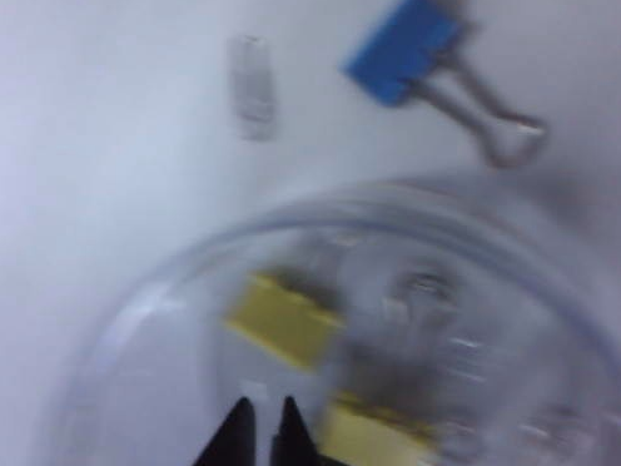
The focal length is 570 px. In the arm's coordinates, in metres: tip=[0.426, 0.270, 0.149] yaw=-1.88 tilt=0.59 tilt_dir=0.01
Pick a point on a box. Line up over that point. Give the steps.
Box: pixel (354, 337)
Going straight down, the gripper lands at: (333, 330)
Gap right in the image ~ 0.005 m
Gap up in the image ~ -0.003 m
Image right, in the arm's axes = (cos(yaw), sin(yaw)) = (cos(-1.88), sin(-1.88)) = (-0.304, -0.953)
Image up, in the arm's axes = (-sin(yaw), cos(yaw)) = (0.953, -0.304)
Move = gap right * image right + gap up * image up = 0.005 * (-0.304, -0.953) + (-0.003) * (0.953, -0.304) = (-0.004, -0.004) m
Goal = tip + move = (0.426, 0.270) + (-0.004, -0.004) = (0.422, 0.266) m
Distance to move = sqrt((-0.004)**2 + (-0.004)**2) = 0.006 m
Lined up to begin with (within 0.02 m)? 0.006 < 0.02, so yes
